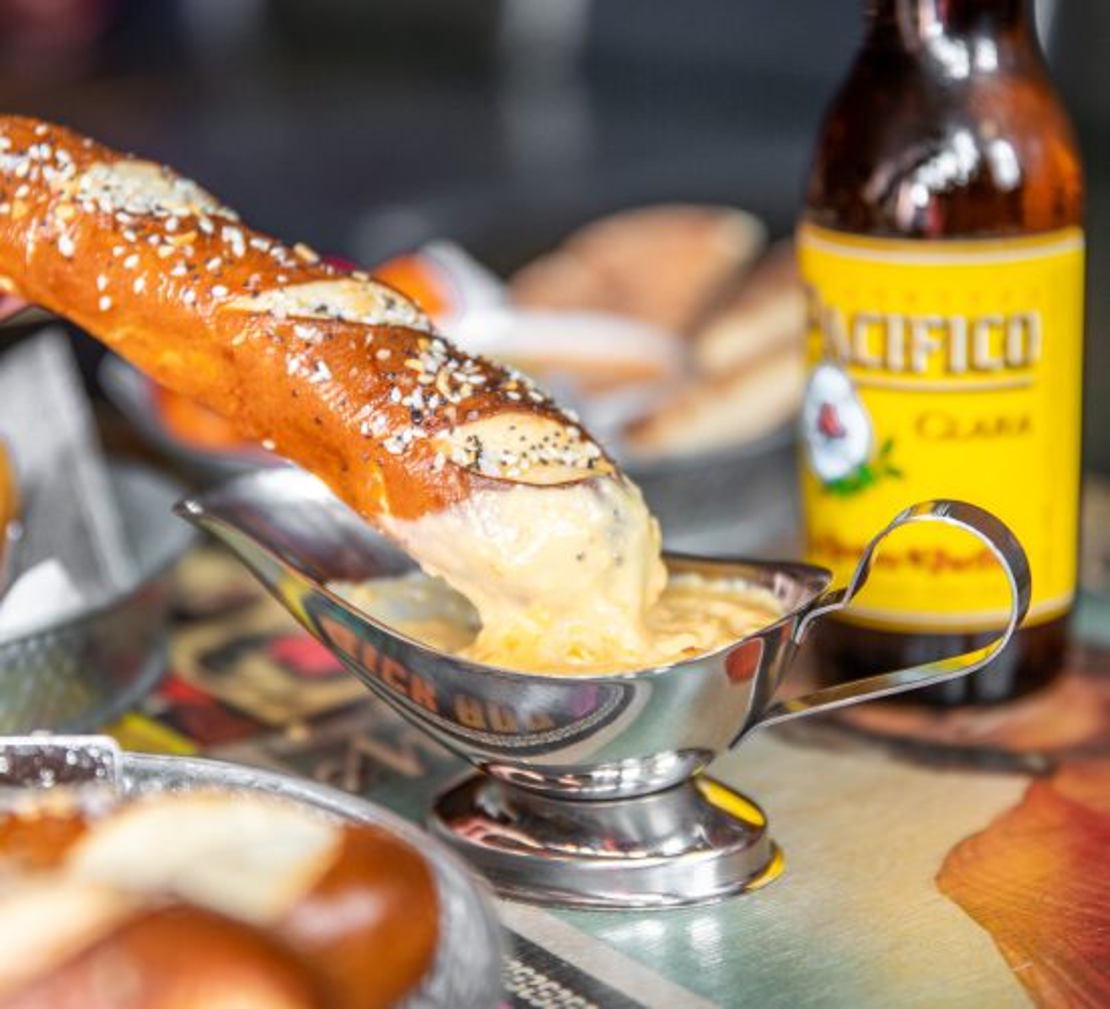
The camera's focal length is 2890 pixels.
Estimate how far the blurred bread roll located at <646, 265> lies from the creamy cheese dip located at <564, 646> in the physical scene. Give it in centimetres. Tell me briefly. About 40.3 cm apart.
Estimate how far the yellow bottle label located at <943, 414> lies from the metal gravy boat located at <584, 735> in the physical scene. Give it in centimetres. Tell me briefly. About 12.7 cm apart.
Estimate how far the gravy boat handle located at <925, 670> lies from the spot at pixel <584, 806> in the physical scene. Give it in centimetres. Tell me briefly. About 7.2 cm apart.
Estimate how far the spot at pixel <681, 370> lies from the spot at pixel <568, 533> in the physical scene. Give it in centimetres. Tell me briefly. About 31.6 cm apart.
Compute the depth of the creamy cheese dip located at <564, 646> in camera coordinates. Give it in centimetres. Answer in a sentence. It's about 55.9 cm away.
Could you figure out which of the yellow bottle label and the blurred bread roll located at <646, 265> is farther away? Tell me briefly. The blurred bread roll, by depth.
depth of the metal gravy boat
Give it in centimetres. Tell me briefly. Around 54.5 cm.
